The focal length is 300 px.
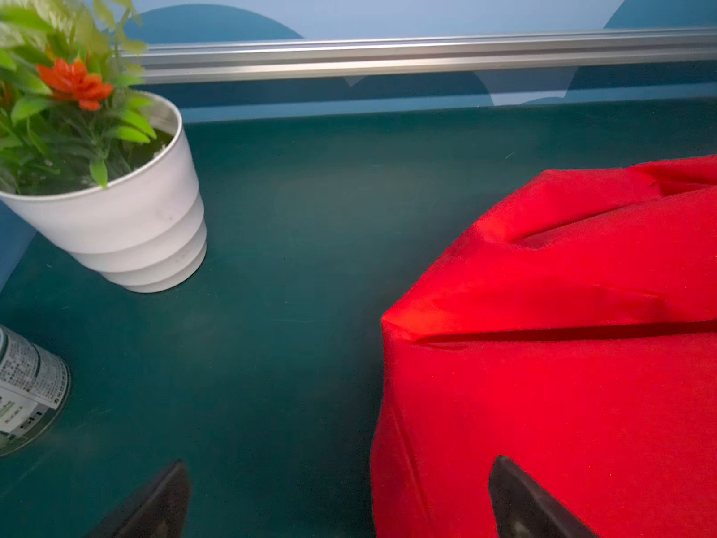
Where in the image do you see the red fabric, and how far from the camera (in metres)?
[587,373], 0.192 metres

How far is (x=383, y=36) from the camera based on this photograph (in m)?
0.415

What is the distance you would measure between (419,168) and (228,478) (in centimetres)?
36.3

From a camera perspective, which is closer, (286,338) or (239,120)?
(286,338)

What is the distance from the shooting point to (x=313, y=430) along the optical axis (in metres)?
0.203

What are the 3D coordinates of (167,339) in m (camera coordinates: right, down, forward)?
(-0.158, 0.055, 0.232)

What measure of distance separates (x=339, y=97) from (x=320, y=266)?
0.928 ft

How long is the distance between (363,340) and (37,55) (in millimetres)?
250

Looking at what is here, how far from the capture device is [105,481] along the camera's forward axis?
0.172m

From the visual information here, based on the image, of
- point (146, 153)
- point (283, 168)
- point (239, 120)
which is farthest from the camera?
point (239, 120)

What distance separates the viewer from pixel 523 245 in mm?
216

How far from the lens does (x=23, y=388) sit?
170 mm

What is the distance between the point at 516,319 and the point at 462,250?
5.6 centimetres

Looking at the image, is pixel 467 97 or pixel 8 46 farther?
pixel 467 97

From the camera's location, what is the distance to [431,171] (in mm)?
397

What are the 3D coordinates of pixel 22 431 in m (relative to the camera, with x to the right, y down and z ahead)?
(-0.224, 0.100, 0.174)

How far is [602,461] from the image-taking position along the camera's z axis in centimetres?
16.7

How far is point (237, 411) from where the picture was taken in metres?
0.205
